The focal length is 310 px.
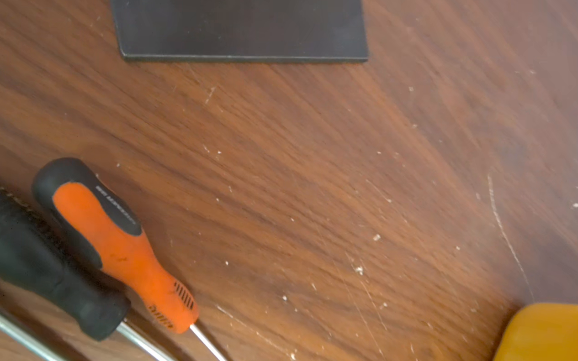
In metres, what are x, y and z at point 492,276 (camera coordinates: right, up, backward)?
(0.162, -0.074, -0.257)

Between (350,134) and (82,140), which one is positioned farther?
(350,134)

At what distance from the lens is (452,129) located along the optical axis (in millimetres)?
252

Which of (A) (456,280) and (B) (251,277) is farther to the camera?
(A) (456,280)

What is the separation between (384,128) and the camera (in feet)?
0.726

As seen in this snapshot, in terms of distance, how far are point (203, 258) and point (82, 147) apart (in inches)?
2.90

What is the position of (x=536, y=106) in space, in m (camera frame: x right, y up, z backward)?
(0.212, 0.056, -0.306)

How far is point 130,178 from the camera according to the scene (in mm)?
142

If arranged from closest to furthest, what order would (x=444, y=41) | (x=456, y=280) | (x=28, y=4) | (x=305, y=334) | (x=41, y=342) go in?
(x=41, y=342)
(x=28, y=4)
(x=305, y=334)
(x=456, y=280)
(x=444, y=41)

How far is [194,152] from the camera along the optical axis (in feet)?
0.519

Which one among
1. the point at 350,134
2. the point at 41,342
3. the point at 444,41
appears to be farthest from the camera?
the point at 444,41

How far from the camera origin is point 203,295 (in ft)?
0.490

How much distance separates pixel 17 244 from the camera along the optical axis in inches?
3.91

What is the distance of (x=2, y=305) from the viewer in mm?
110

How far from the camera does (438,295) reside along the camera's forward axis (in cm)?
22.7

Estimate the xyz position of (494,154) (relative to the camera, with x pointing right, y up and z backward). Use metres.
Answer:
(0.162, 0.016, -0.272)

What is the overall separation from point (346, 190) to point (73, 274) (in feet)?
0.504

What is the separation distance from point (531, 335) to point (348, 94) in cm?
20.9

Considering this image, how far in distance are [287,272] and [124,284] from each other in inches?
3.44

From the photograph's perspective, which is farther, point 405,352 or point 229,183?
point 405,352

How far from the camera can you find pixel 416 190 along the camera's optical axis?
0.229 metres

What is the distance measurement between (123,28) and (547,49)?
0.350m

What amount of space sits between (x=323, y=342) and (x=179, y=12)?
0.186 meters
